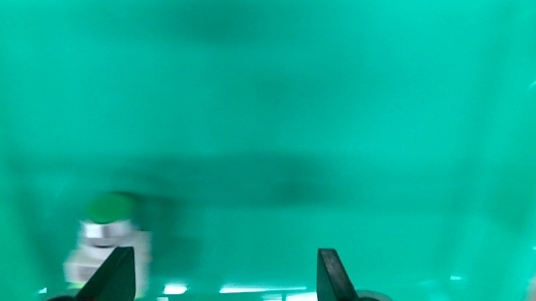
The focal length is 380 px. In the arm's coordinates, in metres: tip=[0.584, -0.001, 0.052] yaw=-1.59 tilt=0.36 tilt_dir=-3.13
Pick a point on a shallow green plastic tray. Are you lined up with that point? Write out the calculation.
Shallow green plastic tray: pixel (257, 57)
Going straight down, the gripper lands at: (230, 182)
Gap right in the image: about 0.016 m
Gap up in the image: about 0.073 m
Image right, in the arm's axes = (cos(yaw), sin(yaw)) = (cos(-1.59), sin(-1.59)) = (-0.019, -1.000)
Image up, in the arm's axes = (-sin(yaw), cos(yaw)) = (1.000, -0.019)
Move = gap right * image right + gap up * image up = 0.016 * (-0.019, -1.000) + 0.073 * (1.000, -0.019) = (0.073, -0.017) m
New position = tip + move = (0.584, -0.001) + (0.073, -0.017) = (0.657, -0.018) m
Length of the move = sqrt(0.073^2 + (-0.017)^2) = 0.075 m
Lined up (within 0.02 m)? 0.075 >= 0.02, so no
